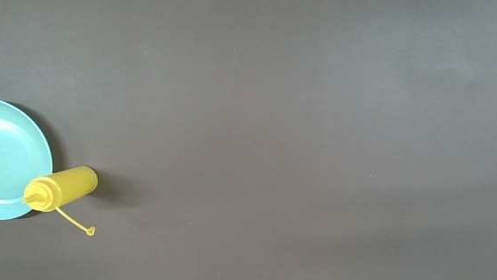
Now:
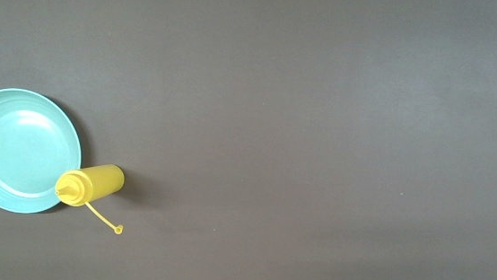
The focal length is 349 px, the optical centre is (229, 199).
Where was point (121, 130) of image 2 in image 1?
[90, 131]
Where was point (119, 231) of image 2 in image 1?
[91, 233]
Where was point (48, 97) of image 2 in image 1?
[14, 104]
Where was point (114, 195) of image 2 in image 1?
[88, 195]
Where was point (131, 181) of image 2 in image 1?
[104, 181]
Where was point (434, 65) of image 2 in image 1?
[395, 46]
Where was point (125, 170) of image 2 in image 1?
[97, 171]
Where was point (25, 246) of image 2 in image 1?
[7, 251]
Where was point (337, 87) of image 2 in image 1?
[300, 74]
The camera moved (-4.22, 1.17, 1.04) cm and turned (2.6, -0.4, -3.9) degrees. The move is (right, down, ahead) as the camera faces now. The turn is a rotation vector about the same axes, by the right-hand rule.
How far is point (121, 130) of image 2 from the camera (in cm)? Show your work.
Same point in image 1: (90, 131)
Lens distortion: small
Corrected for the turn = (90, 131) rotated by (-2.6, 0.4, 3.9) degrees = (98, 138)
Disparity in x = 98 − 121 = -23 px
Pixels from centre = 98 − 229 = -131 px
Depth = (focal length × move right − pixels from centre × move ahead) ÷ disparity = (349 × (-4.22) − (-131) × 1.04) ÷ (-23) = (-1472.78 − (-136.24)) ÷ (-23) = -1336.54 ÷ (-23) = 58.1 cm
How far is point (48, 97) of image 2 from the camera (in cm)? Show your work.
Same point in image 1: (14, 104)
Lens distortion: small
Corrected for the turn = (14, 104) rotated by (-2.6, 0.4, 3.9) degrees = (26, 107)
Disparity in x = 26 − 48 = -22 px
Pixels from centre = 26 − 229 = -203 px
Depth = (focal length × move right − pixels from centre × move ahead) ÷ disparity = (349 × (-4.22) − (-203) × 1.04) ÷ (-22) = (-1472.78 − (-211.12)) ÷ (-22) = -1261.66 ÷ (-22) = 57.3 cm
